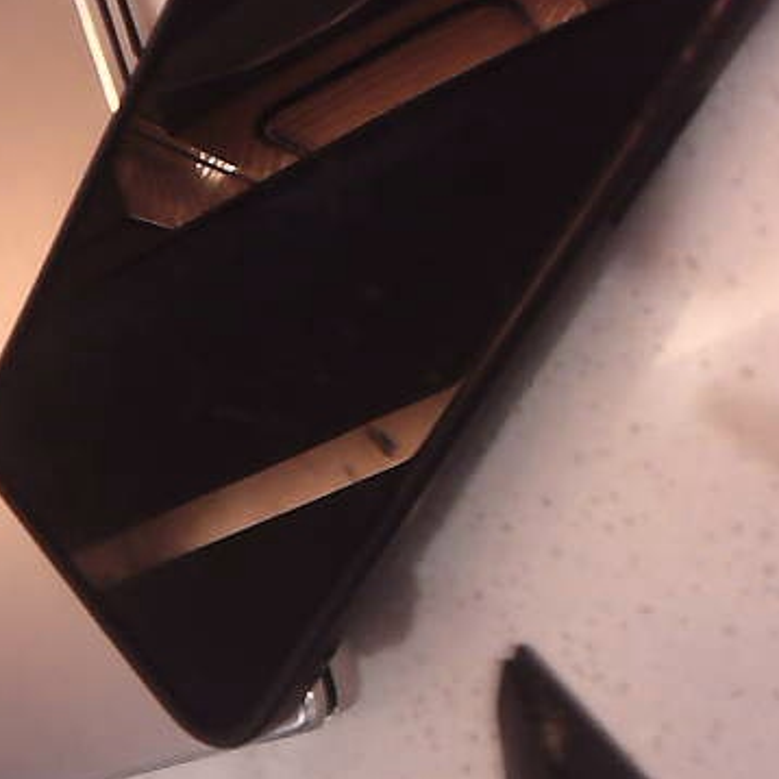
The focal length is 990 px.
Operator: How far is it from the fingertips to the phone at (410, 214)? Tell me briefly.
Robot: Right now, the phone at (410, 214) is 0.069 meters from the gripper tips.
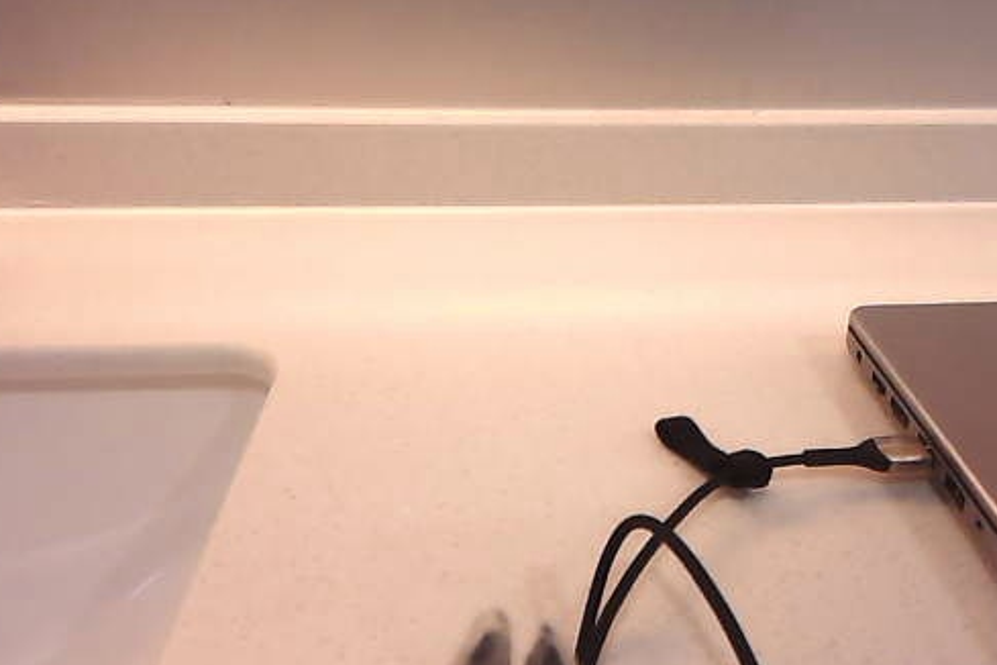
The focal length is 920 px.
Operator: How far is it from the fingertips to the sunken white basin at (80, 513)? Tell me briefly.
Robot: Right now, the sunken white basin at (80, 513) is 0.248 meters from the gripper tips.
